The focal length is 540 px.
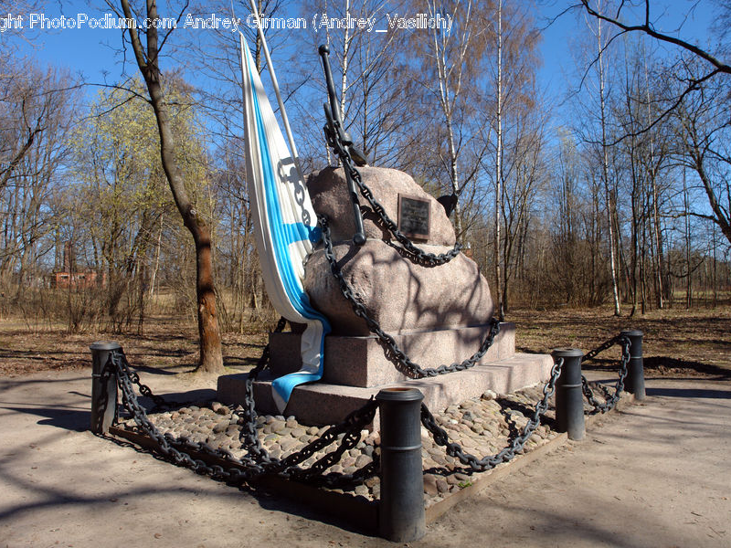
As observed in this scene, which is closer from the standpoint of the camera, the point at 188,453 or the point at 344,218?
the point at 188,453

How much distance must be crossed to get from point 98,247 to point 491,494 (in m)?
25.7

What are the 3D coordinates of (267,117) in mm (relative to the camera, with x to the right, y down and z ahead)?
(-963, -1535, 5246)

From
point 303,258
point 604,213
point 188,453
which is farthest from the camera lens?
point 604,213

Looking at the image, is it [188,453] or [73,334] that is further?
[73,334]

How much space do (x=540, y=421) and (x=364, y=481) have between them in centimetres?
230

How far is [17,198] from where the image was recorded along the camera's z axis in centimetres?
2701

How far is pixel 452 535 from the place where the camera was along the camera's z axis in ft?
10.0

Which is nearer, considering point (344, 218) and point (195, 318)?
point (344, 218)

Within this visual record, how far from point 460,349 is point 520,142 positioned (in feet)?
54.5

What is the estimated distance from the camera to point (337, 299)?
498cm

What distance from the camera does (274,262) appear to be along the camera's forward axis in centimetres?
506

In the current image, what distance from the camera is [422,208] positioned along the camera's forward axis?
600 cm

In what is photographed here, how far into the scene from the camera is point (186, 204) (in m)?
9.02

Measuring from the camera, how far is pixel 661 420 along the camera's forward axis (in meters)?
5.84

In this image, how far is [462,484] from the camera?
363 centimetres

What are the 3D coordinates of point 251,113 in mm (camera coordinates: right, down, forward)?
(-1094, -1541, 5142)

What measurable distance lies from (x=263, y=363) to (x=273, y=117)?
249cm

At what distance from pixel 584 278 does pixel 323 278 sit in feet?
75.2

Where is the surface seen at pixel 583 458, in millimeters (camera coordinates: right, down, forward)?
(1824, 1542, 4532)

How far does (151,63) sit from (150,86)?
1.38ft

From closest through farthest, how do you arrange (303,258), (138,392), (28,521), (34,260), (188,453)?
(28,521)
(188,453)
(303,258)
(138,392)
(34,260)

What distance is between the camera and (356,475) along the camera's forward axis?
11.3ft
